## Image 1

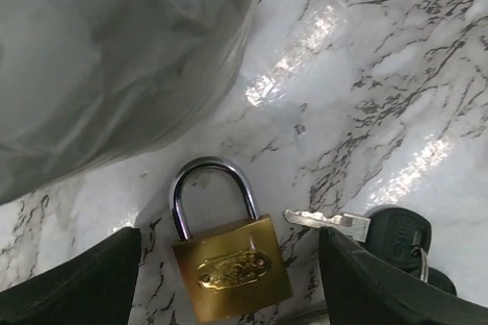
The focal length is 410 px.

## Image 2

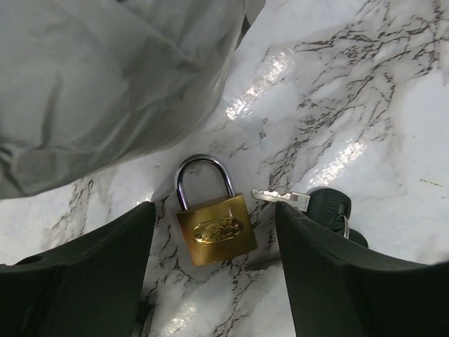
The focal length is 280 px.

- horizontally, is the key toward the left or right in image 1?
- Right.
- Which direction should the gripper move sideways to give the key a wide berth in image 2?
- Left.
